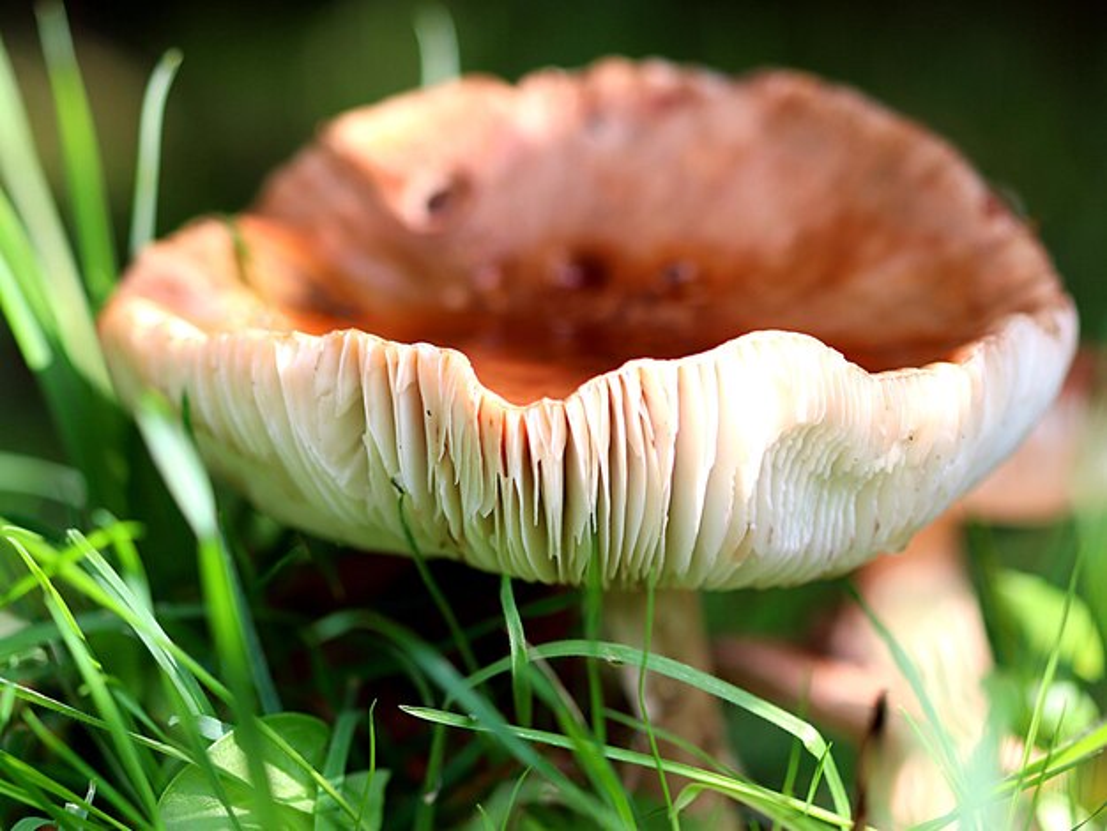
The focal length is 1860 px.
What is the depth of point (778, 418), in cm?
17.7
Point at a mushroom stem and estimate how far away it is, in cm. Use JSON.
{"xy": [874, 674], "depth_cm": 24.0}
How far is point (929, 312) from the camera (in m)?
0.22
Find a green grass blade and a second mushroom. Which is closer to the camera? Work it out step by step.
Green grass blade: at (214, 584), depth ≈ 15.9 cm
Second mushroom: at (610, 329), depth ≈ 22.2 cm
Depths: 15.9 < 22.2
Answer: green grass blade
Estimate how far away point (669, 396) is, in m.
0.18
